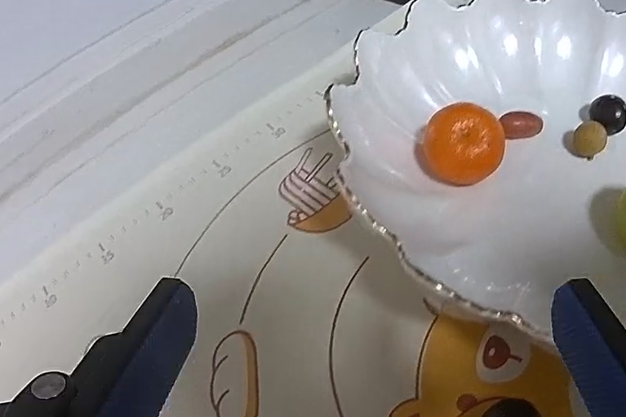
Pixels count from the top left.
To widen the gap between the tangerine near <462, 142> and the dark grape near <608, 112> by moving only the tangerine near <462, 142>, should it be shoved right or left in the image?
left
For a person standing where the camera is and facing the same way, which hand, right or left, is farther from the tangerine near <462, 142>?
left
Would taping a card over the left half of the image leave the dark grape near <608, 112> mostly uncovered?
yes
